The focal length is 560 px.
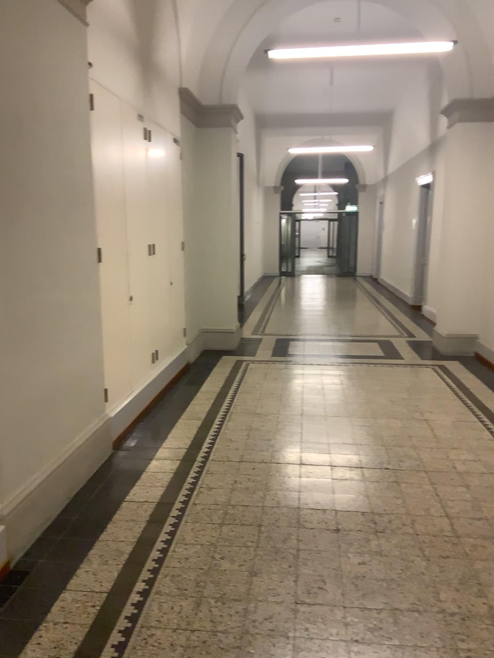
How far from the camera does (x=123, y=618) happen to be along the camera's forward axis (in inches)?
90.0

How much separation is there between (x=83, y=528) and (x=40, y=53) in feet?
7.90

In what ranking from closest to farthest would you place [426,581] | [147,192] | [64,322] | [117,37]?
1. [426,581]
2. [64,322]
3. [117,37]
4. [147,192]

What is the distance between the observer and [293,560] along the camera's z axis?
105 inches

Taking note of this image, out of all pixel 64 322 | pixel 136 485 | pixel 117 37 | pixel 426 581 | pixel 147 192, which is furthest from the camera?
pixel 147 192

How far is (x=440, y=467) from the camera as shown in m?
3.69

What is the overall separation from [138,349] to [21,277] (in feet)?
6.76

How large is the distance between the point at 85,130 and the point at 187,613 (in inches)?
106

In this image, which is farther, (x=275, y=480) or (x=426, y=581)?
(x=275, y=480)

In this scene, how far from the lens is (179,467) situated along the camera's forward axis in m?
3.71

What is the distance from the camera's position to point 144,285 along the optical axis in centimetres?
478

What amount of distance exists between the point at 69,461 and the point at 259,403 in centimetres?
208

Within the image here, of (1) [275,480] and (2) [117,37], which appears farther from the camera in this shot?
(2) [117,37]

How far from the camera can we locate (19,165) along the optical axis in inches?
103

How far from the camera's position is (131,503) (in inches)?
126

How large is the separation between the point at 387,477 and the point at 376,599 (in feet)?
4.01

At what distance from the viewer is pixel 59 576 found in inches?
100

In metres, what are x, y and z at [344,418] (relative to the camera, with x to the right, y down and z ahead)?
(0.79, 0.73, 4.58)

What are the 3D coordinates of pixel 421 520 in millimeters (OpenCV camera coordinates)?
(931, 1018, 3028)

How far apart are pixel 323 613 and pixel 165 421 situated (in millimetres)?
2472

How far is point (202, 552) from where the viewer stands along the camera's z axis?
2.74m

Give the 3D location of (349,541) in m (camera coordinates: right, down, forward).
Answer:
(0.51, 1.05, 2.82)

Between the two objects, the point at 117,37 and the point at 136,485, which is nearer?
the point at 136,485
